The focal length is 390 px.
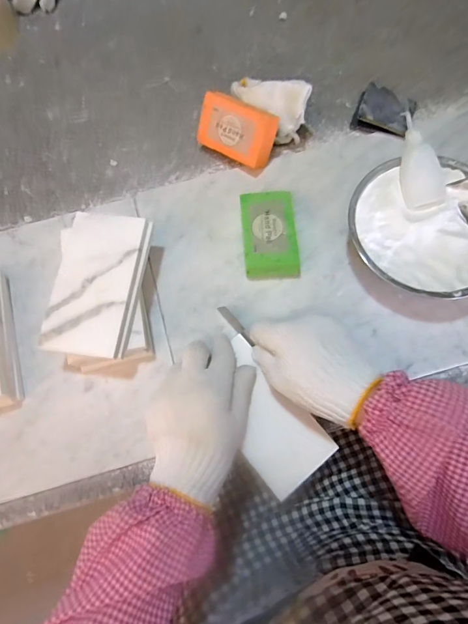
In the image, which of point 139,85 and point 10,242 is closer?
point 10,242

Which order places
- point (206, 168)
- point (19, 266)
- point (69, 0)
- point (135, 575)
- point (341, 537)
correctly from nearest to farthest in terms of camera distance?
point (135, 575), point (341, 537), point (19, 266), point (206, 168), point (69, 0)

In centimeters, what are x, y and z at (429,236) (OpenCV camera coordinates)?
(20.5, -7.9, 41.1)

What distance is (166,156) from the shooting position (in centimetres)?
51.7

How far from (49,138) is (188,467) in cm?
47.3

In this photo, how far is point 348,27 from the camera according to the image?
59.4cm

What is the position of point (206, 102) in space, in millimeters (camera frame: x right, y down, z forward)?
(-33, -255, 477)

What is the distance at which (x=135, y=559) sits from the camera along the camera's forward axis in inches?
10.88

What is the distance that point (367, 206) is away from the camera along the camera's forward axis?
1.366ft

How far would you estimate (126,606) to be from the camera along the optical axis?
265mm

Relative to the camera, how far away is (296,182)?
1.595ft

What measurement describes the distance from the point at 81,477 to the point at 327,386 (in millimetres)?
255

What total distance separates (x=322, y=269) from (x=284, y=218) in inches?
2.85

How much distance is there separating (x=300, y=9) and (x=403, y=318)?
518 millimetres

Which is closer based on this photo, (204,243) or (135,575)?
(135,575)

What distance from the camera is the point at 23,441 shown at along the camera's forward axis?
396mm

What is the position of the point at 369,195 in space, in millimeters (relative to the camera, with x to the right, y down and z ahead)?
(144, -125, 419)

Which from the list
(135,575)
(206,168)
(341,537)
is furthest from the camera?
(206,168)

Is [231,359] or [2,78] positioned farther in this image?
[2,78]

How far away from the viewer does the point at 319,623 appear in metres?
0.238

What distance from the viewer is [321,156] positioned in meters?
0.505

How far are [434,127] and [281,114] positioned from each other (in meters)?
0.211

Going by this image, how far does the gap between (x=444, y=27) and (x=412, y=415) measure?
617mm
